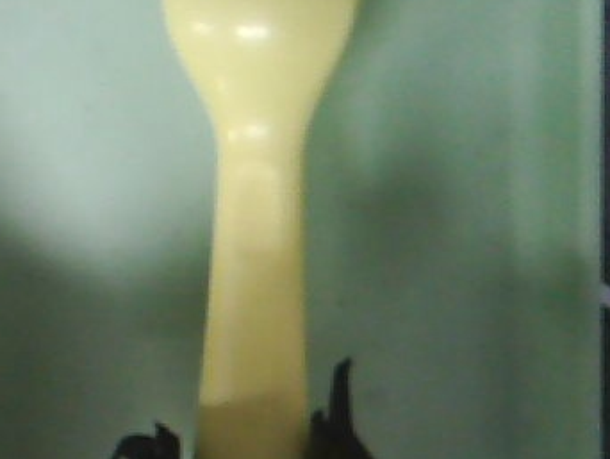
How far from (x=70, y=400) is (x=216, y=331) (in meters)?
0.04

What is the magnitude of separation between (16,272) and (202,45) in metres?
0.05

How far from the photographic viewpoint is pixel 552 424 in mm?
145

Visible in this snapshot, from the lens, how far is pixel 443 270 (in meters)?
0.14

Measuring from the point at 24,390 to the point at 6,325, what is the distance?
0.43 inches

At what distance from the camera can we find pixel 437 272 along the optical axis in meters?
0.14

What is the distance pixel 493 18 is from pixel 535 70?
10mm

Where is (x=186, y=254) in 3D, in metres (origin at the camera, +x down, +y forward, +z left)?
(0.004, 0.138, 0.019)

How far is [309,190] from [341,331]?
0.077ft

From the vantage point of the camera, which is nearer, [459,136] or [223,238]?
[223,238]

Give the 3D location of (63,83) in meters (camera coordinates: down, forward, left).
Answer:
(-0.022, 0.133, 0.037)

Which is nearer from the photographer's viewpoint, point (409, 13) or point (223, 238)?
point (223, 238)

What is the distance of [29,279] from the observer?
0.446 feet

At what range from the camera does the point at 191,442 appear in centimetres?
14.1

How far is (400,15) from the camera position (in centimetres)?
13.8

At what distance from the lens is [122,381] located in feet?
0.46

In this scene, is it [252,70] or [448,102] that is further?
[448,102]

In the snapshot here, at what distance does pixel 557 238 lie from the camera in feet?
0.46

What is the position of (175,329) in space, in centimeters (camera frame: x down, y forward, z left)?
(1.6, 13.9, 2.1)

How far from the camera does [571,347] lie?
14.3 centimetres
